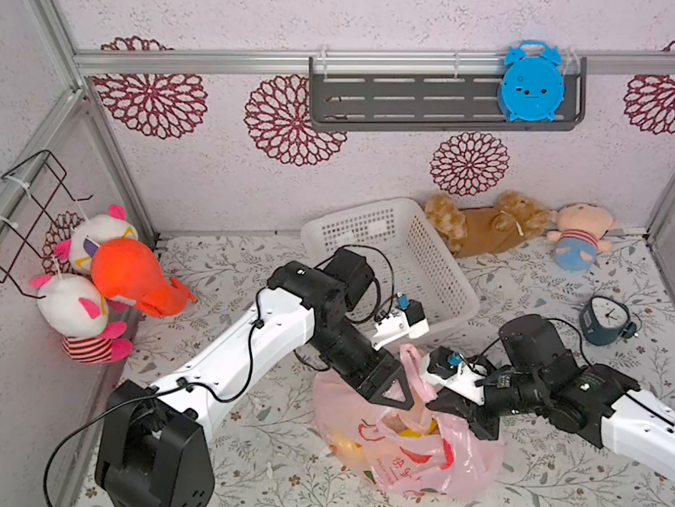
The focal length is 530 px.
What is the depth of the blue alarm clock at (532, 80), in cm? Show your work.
Physical size: about 10.9 cm
Edge pixels: (500, 80), (563, 80)
Size in pixels = 563 - 500 = 63 px
Depth = focal length * physical size / size in pixels = 530 * 10.9 / 63 = 91.7 cm
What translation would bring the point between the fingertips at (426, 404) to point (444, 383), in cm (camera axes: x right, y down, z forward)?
1.4, -4.9, -9.7
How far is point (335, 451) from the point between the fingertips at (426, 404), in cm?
21.6
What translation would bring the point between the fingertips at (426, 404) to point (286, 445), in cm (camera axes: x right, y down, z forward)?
-22.9, 10.2, 14.1
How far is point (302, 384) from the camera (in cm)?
99.4
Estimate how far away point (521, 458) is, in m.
0.902
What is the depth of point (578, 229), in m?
1.161
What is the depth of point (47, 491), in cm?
45.7
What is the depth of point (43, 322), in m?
0.857
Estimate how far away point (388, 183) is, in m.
1.182
